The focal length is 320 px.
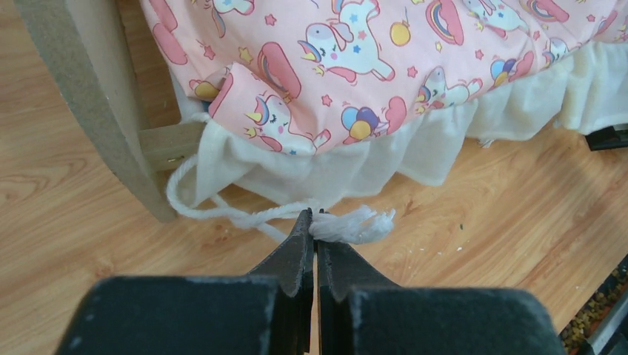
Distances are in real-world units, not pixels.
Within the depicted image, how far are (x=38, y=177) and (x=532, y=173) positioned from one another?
52.6cm

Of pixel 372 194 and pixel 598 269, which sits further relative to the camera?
pixel 598 269

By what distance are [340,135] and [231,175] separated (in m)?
0.071

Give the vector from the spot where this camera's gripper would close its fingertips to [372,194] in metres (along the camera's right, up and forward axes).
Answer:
(0.049, 0.005, 0.138)

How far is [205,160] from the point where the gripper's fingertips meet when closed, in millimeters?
73

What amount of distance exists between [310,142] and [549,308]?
354mm

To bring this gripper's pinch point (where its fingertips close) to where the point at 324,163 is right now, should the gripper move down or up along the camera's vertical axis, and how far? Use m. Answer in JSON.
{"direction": "up", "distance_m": 0.029}

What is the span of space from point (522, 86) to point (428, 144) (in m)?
0.094

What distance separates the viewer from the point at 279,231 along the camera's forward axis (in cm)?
28.8

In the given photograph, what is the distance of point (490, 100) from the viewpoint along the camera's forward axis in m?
0.261

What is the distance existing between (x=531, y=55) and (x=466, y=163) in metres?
0.171

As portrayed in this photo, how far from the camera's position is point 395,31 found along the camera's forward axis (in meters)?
0.194

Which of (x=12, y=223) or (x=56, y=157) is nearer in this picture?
(x=12, y=223)

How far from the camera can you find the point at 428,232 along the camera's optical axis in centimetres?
34.0

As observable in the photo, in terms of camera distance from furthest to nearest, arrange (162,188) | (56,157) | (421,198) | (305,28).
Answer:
(421,198) → (56,157) → (162,188) → (305,28)

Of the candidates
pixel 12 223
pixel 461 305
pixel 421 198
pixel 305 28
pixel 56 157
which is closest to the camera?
pixel 461 305

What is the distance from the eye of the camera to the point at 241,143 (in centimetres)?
17.9

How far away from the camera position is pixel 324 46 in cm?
18.5

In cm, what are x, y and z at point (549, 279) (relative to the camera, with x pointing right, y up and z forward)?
(26.6, -11.5, 36.6)

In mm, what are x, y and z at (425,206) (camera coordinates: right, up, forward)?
(115, -29, 349)

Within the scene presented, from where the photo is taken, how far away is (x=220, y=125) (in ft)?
0.569

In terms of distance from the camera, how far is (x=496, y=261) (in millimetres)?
354

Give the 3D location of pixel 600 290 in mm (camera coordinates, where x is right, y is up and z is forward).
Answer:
(356, -139, 400)

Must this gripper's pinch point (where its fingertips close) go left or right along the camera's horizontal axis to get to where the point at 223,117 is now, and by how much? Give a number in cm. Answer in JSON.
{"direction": "left", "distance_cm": 5.0}

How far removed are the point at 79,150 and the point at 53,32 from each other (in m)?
0.207

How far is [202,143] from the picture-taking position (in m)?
0.172

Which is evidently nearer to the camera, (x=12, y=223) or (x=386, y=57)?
(x=386, y=57)
